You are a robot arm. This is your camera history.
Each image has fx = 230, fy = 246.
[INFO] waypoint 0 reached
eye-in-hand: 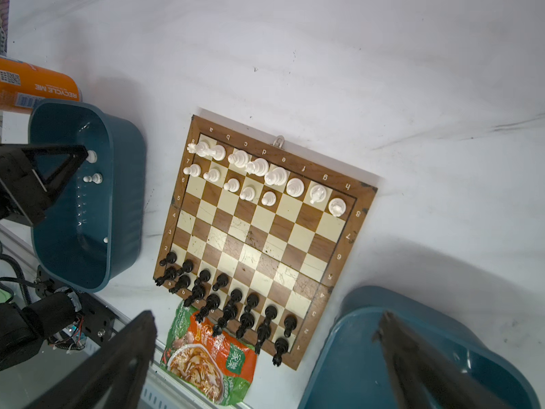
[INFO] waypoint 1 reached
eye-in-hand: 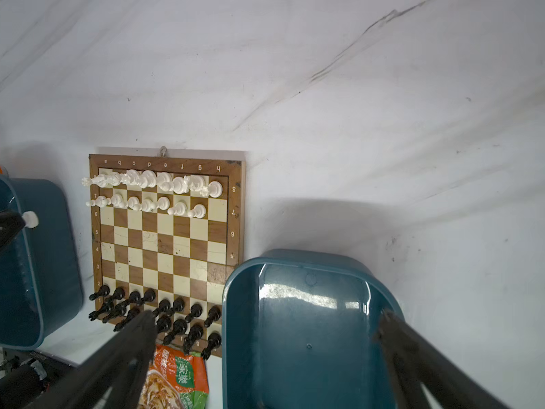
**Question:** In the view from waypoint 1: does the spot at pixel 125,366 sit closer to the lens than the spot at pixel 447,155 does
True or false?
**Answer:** true

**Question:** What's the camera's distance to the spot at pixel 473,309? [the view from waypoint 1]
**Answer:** about 9.2 inches

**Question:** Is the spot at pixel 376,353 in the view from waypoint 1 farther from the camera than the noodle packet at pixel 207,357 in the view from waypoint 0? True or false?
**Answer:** false

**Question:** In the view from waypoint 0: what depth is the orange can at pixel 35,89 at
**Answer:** about 11.7 inches

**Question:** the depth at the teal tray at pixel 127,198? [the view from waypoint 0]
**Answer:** about 12.4 inches

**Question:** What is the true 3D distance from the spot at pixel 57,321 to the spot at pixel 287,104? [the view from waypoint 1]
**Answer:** about 17.4 inches

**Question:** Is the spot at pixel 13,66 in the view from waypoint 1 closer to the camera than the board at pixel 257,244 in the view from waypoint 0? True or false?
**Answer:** false

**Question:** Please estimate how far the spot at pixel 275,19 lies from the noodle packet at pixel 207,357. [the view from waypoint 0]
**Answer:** about 17.3 inches

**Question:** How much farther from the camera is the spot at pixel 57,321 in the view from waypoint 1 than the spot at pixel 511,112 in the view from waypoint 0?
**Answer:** 5.0 inches

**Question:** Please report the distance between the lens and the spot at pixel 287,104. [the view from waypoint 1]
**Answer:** about 10.0 inches

